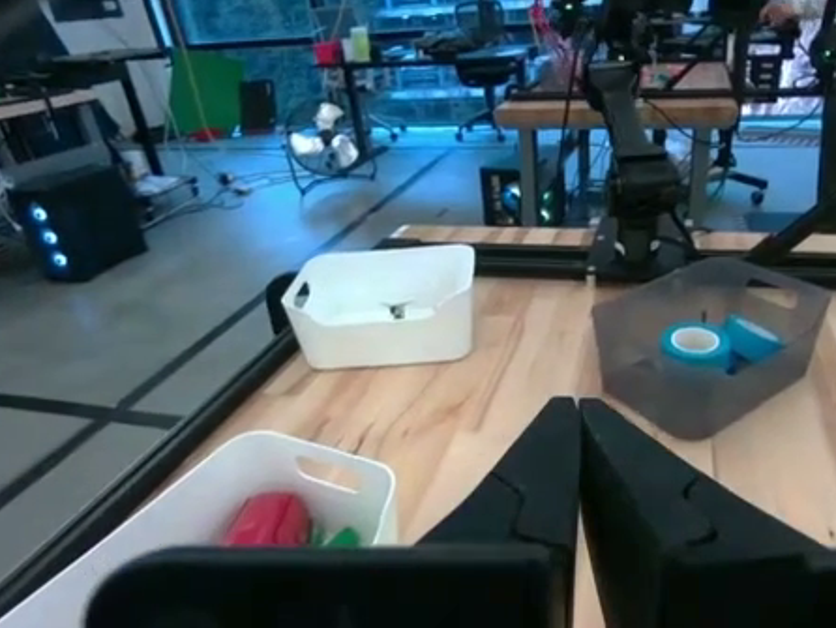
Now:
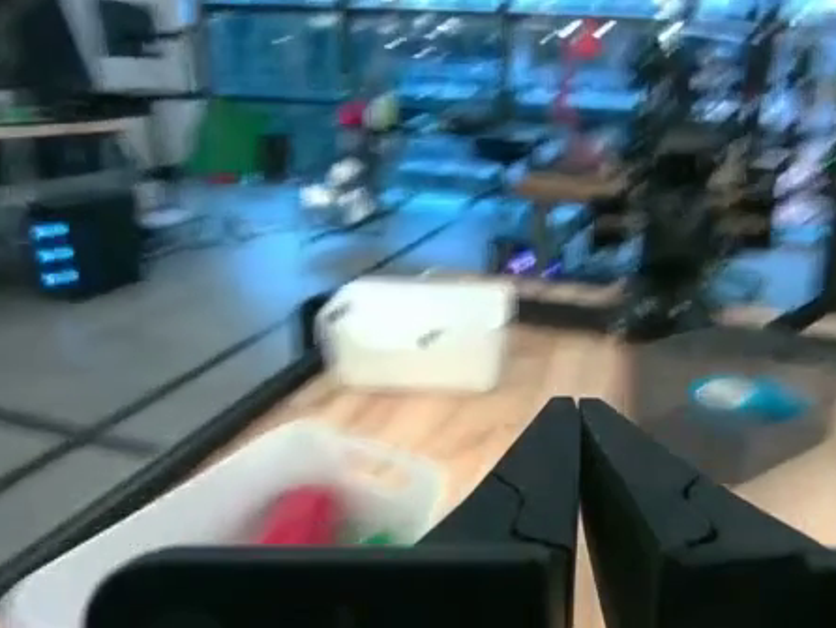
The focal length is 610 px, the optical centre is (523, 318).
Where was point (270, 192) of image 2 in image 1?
[259, 143]
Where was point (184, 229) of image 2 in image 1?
[178, 193]
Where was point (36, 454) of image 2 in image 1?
[65, 438]
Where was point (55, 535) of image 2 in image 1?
[34, 563]
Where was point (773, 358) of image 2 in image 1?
[746, 296]
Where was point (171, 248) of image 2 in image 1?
[168, 214]
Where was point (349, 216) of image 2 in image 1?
[339, 161]
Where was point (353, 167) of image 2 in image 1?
[337, 109]
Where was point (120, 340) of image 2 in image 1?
[130, 314]
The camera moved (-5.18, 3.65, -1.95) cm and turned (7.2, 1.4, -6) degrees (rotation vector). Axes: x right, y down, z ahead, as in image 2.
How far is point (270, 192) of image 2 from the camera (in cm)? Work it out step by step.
Match in image 1: (259, 143)
Lens distortion: small
Without the rotation = (259, 143) rotated by (-7.2, -1.4, 6) degrees = (265, 195)
Shift in x = 265 - 270 = -5 px, too small to triangulate
Depth ≈ 496.0 cm
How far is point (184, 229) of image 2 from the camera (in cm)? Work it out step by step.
Match in image 1: (178, 193)
Lens distortion: small
Without the rotation = (178, 193) rotated by (-7.2, -1.4, 6) degrees = (177, 234)
Shift in x = 177 - 184 = -7 px, too small to triangulate
Depth ≈ 419.3 cm
